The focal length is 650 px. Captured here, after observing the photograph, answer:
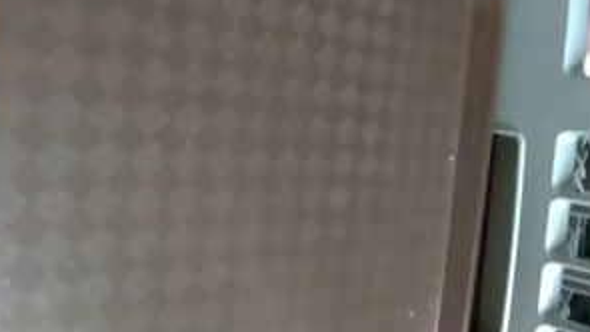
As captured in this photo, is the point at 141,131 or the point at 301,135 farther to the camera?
the point at 301,135

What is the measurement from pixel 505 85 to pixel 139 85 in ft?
0.746

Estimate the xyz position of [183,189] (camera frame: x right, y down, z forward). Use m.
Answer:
(-0.048, 0.010, 0.298)

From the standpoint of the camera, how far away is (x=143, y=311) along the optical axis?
0.965 feet

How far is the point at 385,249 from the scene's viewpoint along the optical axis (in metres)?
0.375

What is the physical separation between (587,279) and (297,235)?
173 millimetres

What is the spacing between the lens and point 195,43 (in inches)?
11.54

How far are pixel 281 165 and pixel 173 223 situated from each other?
6.1cm

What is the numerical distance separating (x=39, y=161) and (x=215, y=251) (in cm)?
8.7

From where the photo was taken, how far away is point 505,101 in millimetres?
396

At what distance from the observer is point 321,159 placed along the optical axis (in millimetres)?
340

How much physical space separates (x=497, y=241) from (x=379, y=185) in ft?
0.317

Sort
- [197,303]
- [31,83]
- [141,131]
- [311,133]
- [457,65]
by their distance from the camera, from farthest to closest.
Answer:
1. [457,65]
2. [311,133]
3. [197,303]
4. [141,131]
5. [31,83]

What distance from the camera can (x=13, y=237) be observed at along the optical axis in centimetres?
26.1

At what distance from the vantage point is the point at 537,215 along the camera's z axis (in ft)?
1.252

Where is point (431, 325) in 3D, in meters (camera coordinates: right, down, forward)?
(0.087, 0.102, 0.407)

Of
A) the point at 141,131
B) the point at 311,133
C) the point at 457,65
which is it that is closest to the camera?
the point at 141,131

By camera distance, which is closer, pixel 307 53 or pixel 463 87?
pixel 307 53

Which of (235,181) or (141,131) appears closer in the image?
(141,131)

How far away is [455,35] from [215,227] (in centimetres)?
18.8

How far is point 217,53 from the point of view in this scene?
29.9 centimetres

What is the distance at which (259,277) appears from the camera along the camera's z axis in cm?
32.7

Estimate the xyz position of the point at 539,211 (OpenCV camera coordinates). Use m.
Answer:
(0.149, 0.028, 0.380)
